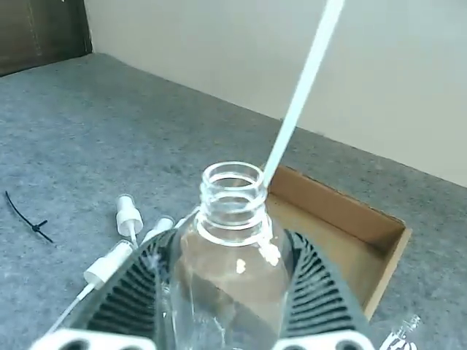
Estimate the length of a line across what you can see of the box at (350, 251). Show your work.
Physical span ≈ 12.9 cm
Opposite edges: (272, 215), (393, 272)
Span in pixels = sqrt((393 - 272)^2 + (272 - 215)^2) = 134 px
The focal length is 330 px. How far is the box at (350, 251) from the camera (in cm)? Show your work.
Depth = focal length * physical span / span in pixels = 330 * 12.9 / 134 = 31.8 cm
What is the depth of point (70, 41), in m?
0.67
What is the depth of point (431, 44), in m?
0.36
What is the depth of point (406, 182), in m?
0.41
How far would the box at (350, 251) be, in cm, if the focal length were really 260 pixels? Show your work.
Depth = focal length * physical span / span in pixels = 260 * 12.9 / 134 = 25.0 cm
